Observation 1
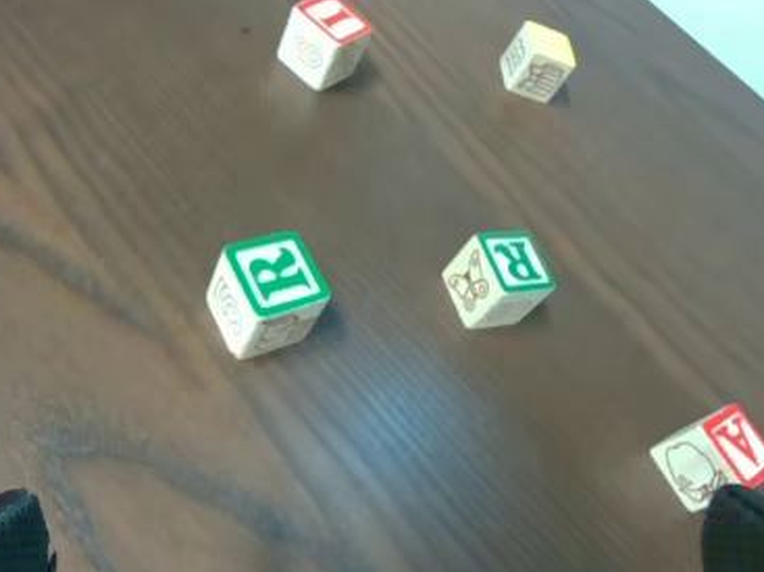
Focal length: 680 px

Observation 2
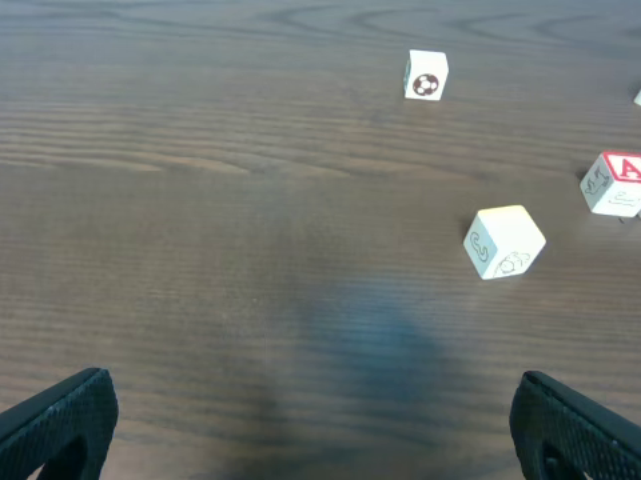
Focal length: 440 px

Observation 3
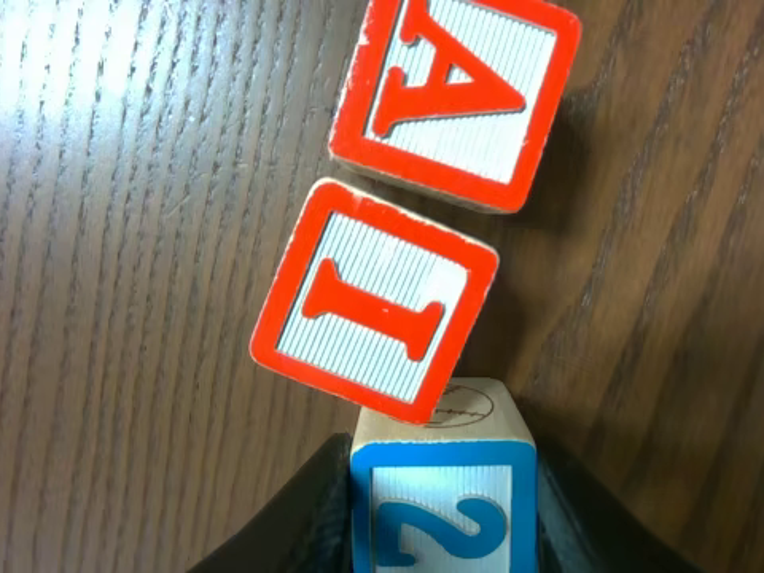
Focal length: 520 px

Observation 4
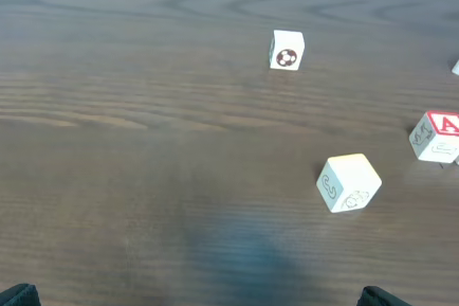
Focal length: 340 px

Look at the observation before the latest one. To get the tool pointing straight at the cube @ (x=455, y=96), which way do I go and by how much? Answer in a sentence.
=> In the plane perpendicular to the gripper's axis, the tool must move to align with the cube @ (x=455, y=96) by 0.3 centimetres right and 6.5 centimetres up.
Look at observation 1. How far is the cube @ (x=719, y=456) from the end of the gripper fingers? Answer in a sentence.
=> The distance separating the cube @ (x=719, y=456) from the fingertips is 22.0 centimetres.
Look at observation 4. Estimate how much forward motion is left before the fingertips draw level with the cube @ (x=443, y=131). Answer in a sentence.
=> The gripper's remaining advance to be level with the cube @ (x=443, y=131) is 19.5 centimetres.
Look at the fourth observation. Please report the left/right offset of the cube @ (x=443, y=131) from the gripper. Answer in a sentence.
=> Measured sideways from the fingers, the position of the cube @ (x=443, y=131) is 20.1 centimetres right.
